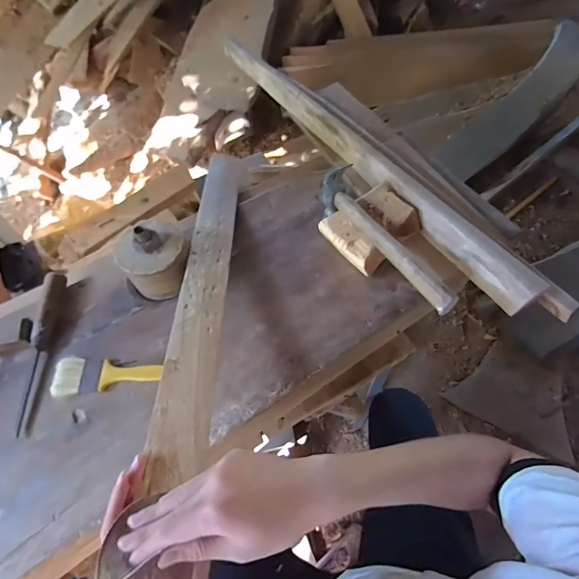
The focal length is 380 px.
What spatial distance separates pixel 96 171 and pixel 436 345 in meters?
1.938

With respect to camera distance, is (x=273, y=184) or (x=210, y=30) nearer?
(x=273, y=184)

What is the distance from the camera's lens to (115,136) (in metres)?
1.992

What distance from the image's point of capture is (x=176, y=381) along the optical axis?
445 millimetres

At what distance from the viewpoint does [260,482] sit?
0.311m

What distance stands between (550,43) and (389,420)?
2110mm

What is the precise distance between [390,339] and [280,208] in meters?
0.301

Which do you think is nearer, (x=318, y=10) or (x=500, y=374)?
(x=500, y=374)

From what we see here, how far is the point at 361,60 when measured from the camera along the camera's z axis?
82.32 inches

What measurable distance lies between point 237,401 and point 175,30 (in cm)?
226.7

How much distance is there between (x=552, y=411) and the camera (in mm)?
1100

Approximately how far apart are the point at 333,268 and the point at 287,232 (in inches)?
4.10

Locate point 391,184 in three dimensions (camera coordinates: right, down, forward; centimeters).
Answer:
(17.2, -17.6, 62.8)

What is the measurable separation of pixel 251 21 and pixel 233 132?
0.538 meters

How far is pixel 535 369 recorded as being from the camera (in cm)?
118.0

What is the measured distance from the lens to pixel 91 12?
1.720m

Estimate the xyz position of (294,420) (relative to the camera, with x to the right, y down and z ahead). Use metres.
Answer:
(0.009, 0.206, 0.592)

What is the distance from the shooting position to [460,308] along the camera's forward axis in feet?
4.383

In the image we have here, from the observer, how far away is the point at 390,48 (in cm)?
203.4

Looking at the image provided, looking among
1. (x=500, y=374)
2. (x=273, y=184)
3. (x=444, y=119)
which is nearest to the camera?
(x=273, y=184)

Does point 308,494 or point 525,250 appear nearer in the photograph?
point 308,494

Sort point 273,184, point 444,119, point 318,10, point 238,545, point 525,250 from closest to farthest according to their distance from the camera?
point 238,545, point 273,184, point 525,250, point 444,119, point 318,10

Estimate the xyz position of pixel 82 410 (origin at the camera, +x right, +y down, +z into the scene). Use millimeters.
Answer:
(-279, 164, 526)
